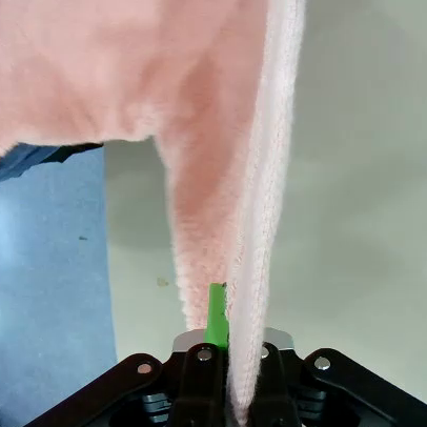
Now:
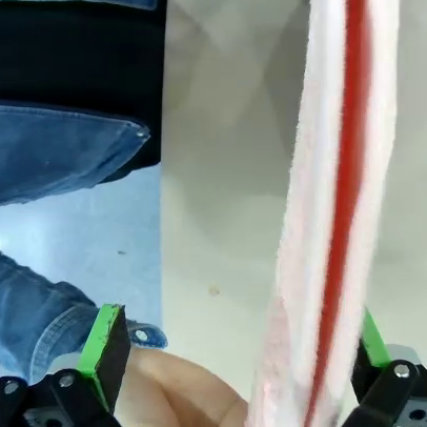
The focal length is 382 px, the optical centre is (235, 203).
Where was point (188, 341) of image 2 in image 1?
[137, 334]
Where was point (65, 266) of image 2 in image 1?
[28, 253]
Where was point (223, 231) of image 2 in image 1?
[169, 220]
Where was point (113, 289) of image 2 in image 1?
[75, 275]
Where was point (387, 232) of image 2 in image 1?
[343, 221]
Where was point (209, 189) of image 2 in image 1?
[154, 175]
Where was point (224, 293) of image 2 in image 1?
[173, 285]
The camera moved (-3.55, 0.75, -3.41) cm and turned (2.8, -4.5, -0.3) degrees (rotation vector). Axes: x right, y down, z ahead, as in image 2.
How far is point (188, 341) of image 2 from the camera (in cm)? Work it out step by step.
In image 1: (137, 334)
Lens distortion: too large to triangulate
Estimated depth ≈ 67.7 cm
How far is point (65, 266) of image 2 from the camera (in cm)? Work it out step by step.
In image 1: (28, 253)
Lens distortion: too large to triangulate
Estimated depth ≈ 191.5 cm
